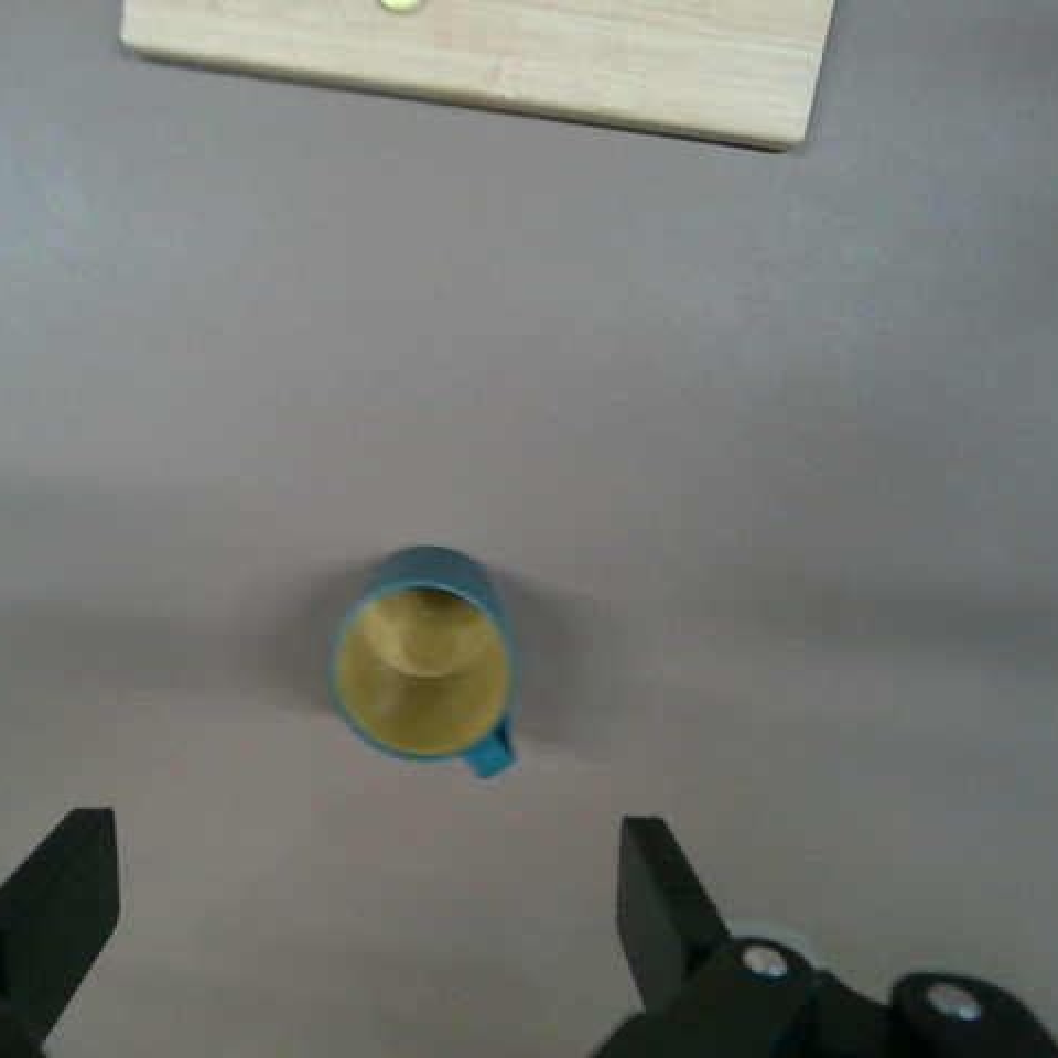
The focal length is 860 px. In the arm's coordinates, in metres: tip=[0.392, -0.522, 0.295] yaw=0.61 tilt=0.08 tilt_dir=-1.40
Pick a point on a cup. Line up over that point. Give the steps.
Cup: at (424, 666)
Where the gripper would land: (420, 583)
Offset right in the picture ≈ -0.001 m
Offset up in the picture ≈ -0.059 m
Picture right, in the arm's axes = (cos(yaw), sin(yaw)) = (cos(0.61), sin(0.61)) = (0.820, 0.573)
Picture up, in the arm's axes = (-sin(yaw), cos(yaw)) = (-0.573, 0.820)
Move = offset right × picture right + offset up × picture up = -0.001 × (0.820, 0.573) + (-0.059) × (-0.573, 0.820) = (0.033, -0.049) m
Goal = tip + move = (0.392, -0.522) + (0.033, -0.049) = (0.425, -0.571) m
Length of the move = √(0.033² + (-0.049)²) = 0.059 m
Already lined up (within 0.02 m)? 0.059 ≥ 0.02, so no
